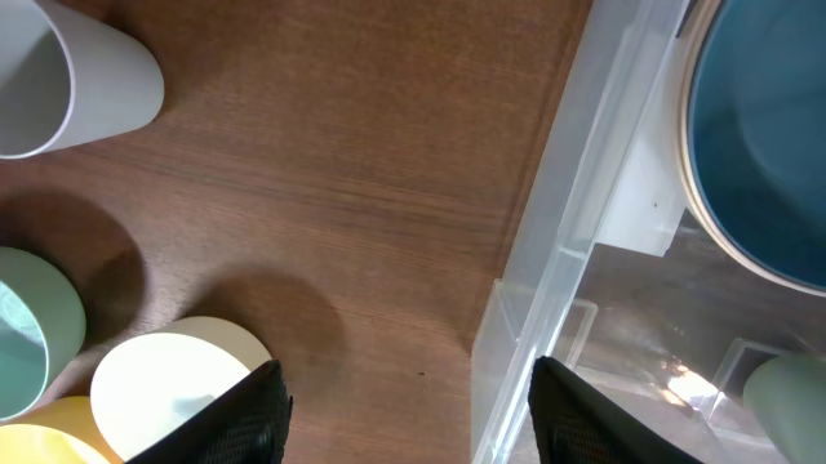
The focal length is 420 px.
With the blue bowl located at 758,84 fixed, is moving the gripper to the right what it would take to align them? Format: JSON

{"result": true}

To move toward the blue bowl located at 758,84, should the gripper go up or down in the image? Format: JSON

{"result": "up"}

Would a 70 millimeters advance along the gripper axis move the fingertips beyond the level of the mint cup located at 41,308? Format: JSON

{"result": false}

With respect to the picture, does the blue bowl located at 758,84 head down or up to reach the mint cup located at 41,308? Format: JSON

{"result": "down"}

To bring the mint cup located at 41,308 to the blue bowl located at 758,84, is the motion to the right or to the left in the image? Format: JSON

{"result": "right"}

